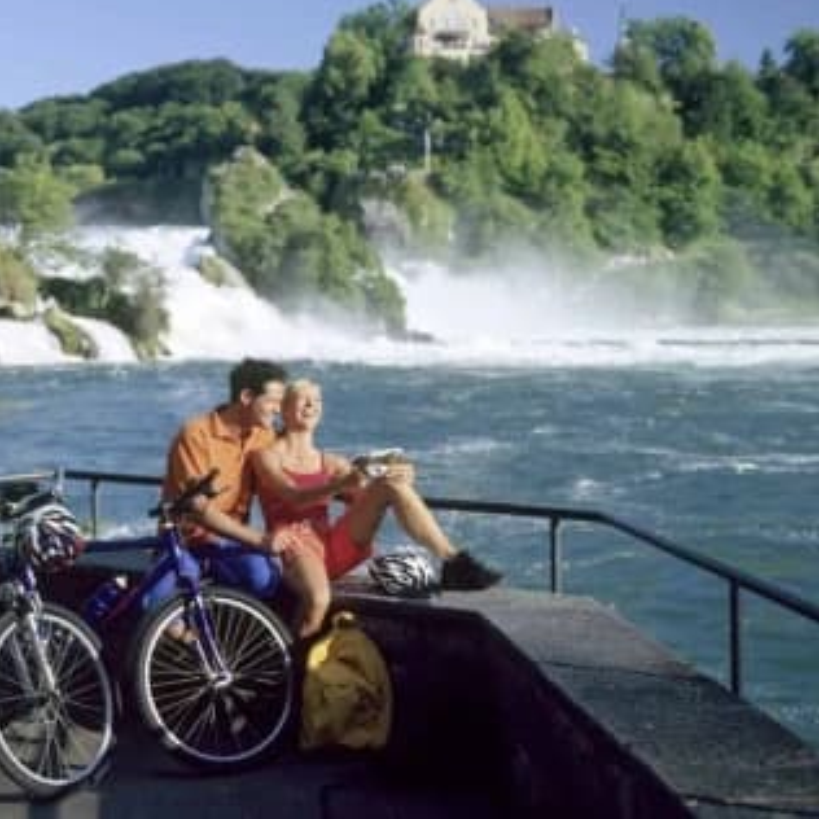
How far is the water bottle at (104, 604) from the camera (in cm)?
544.9
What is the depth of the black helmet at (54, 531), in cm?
505.9
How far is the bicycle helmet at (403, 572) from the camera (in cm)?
539.8
